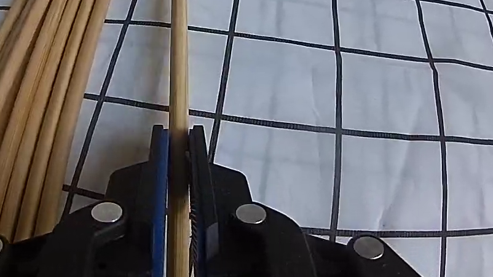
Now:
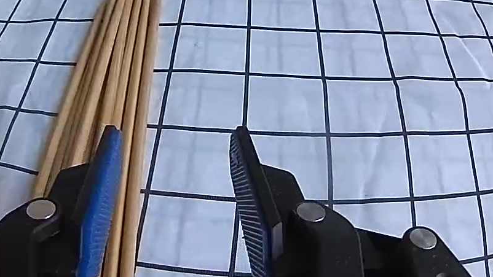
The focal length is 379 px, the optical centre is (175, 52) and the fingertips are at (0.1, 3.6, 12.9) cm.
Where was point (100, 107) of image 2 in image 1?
[26, 63]
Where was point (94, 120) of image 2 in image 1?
[16, 80]
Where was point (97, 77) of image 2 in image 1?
[29, 25]
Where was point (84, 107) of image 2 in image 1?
[6, 62]
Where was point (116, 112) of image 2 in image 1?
[46, 71]
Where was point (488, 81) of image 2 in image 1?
out of view
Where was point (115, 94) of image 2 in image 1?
[49, 48]
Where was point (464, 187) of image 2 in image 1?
out of view
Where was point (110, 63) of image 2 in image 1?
[49, 8]
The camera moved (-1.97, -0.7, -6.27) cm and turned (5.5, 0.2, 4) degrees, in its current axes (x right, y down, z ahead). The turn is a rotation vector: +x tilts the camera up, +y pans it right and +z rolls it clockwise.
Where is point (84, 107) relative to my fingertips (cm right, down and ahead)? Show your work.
Same point in image 1: (6, 62)
Lens distortion: too large to triangulate
Depth by eye ≈ 20.9 cm
Right of the camera = (x - centre x) · depth / focal length = (84 - 175) · 20.9 / 379 = -5.0 cm
Down from the camera = (y - centre y) · depth / focal length = (107 - 52) · 20.9 / 379 = 3.0 cm
Offset = (right, down, depth) - fingertips = (-5.0, 3.0, 20.9) - (0.1, 3.6, 12.9) = (-5.1, -0.6, 8.0) cm
Between the fingers? no
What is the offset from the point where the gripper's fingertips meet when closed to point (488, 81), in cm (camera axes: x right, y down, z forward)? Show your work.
Same point in image 1: out of view, so can't triangulate
Depth by eye ≈ 18.8 cm
Right of the camera ≈ 20.9 cm
Down from the camera ≈ 1.9 cm
Offset = (right, down, depth) - fingertips = (20.9, 1.9, 18.8) - (0.1, 3.6, 12.9) = (20.8, -1.7, 5.9) cm
Between the fingers? no
